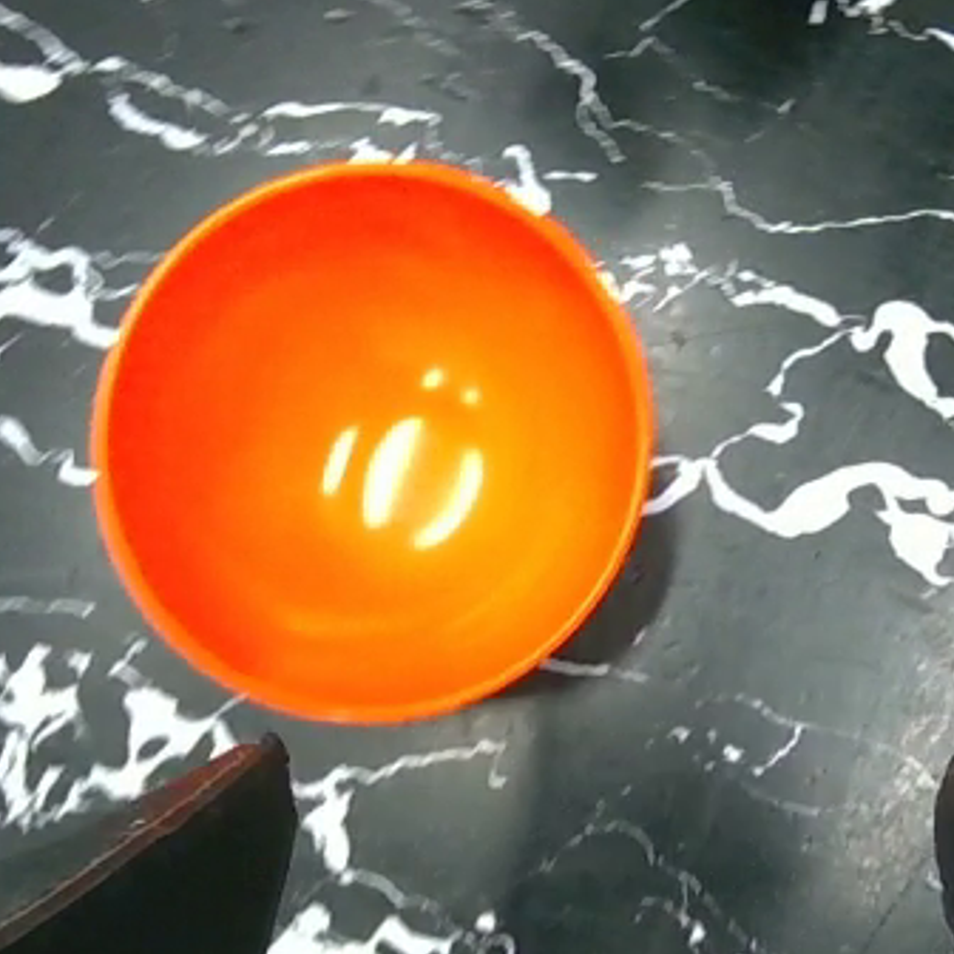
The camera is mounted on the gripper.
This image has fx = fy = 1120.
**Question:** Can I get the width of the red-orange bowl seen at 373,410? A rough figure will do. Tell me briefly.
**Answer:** 4 inches or so.

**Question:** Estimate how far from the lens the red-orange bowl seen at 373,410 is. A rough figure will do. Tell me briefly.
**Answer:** It's about 10 inches away.

